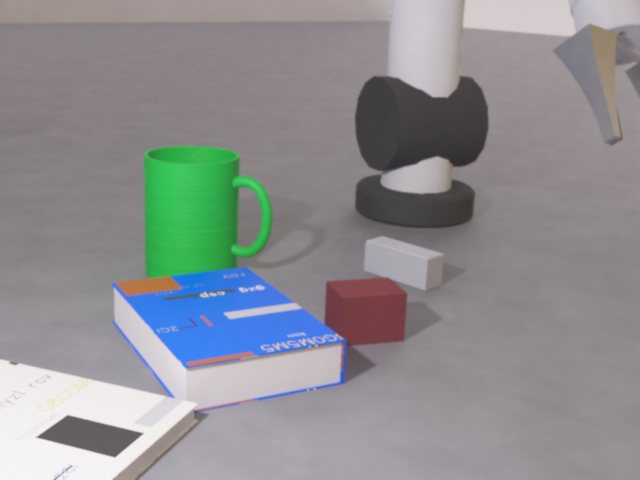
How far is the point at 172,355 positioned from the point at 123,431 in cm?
7.7

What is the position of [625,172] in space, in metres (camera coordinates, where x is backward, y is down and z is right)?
(-1.402, -0.106, 0.478)

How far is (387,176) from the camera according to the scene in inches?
41.95

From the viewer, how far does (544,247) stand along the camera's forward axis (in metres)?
0.979

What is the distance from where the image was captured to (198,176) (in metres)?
0.781

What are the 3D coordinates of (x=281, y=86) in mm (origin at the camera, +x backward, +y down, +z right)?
(-2282, -391, -98)

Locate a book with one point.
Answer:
(226, 338)

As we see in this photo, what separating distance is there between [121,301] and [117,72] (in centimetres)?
184.1

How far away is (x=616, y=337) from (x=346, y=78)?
6.173 feet

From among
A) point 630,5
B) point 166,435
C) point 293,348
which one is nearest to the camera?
point 166,435

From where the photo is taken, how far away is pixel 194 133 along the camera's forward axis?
5.140 ft

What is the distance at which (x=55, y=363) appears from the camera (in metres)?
0.639

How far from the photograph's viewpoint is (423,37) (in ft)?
3.285

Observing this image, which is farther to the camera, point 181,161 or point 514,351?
point 181,161

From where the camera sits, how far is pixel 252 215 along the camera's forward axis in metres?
1.054

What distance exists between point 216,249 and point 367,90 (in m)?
0.343

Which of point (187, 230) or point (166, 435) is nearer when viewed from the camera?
point (166, 435)

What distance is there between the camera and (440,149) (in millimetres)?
1030
